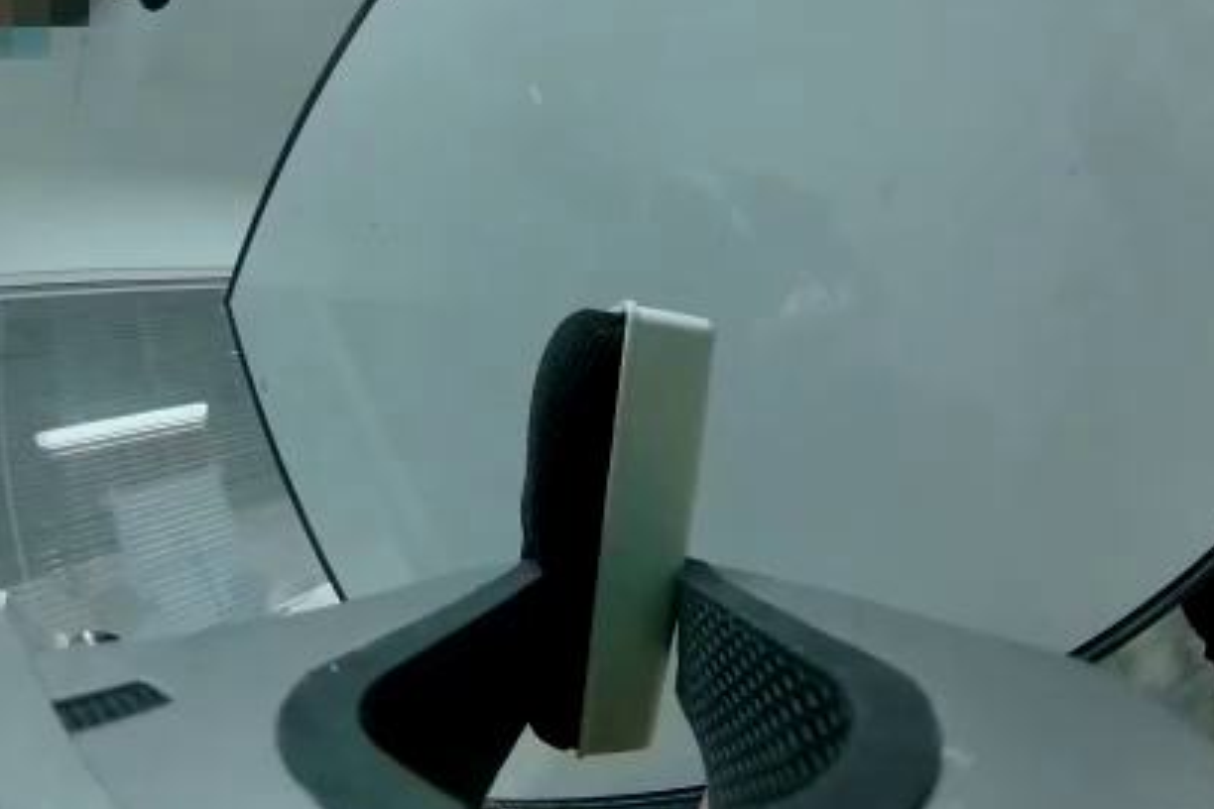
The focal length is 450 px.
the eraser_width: 1.4 inches
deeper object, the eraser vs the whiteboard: the whiteboard
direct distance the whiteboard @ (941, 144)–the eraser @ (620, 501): 9.5 inches
